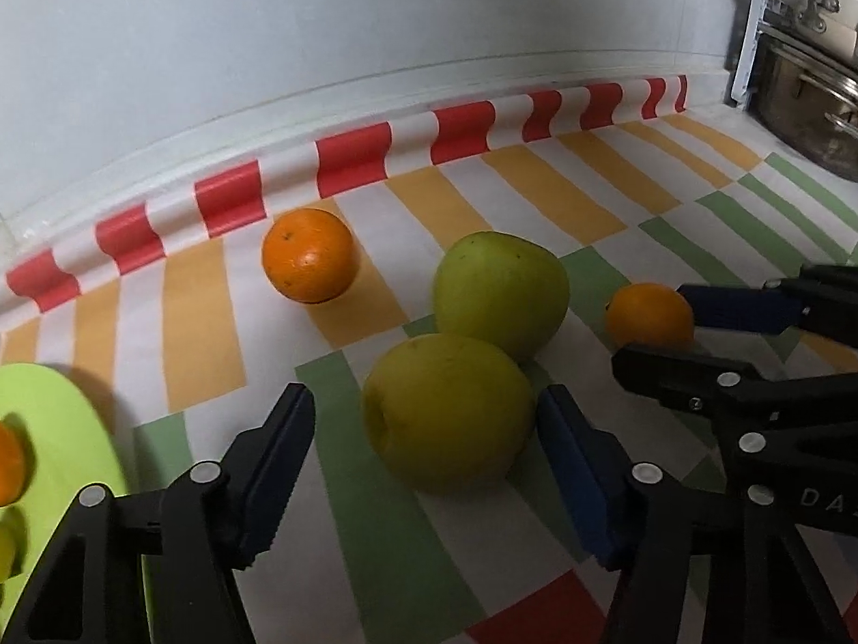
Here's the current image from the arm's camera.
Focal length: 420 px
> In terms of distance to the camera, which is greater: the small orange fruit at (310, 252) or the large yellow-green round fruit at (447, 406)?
small orange fruit
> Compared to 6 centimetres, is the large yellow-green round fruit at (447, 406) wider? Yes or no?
No.
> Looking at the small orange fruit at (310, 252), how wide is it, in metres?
0.042
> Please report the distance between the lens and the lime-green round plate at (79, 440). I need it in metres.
0.113
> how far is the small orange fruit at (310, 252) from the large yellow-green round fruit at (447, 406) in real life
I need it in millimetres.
96
